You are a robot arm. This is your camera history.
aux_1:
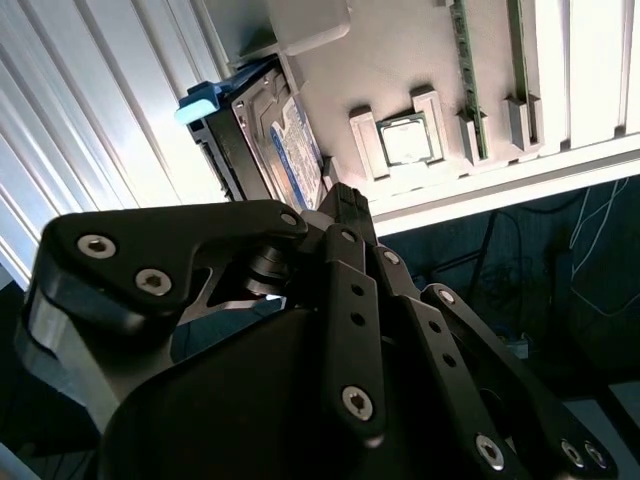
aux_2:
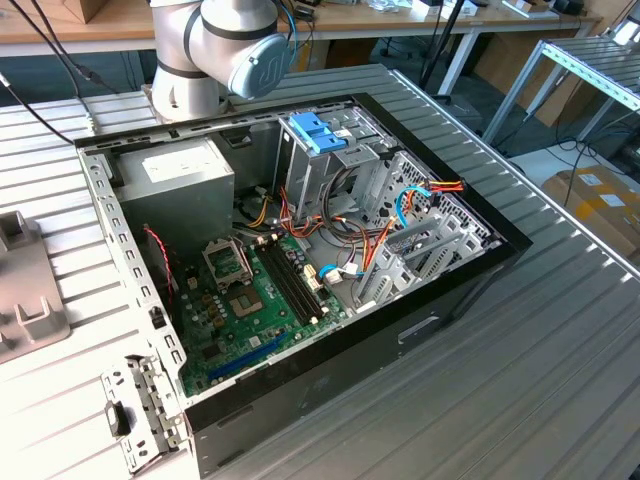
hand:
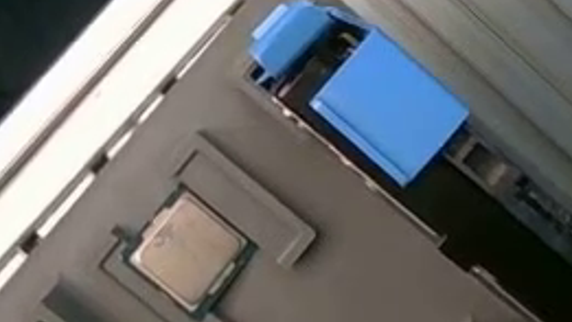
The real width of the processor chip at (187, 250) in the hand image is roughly 3.5 cm.
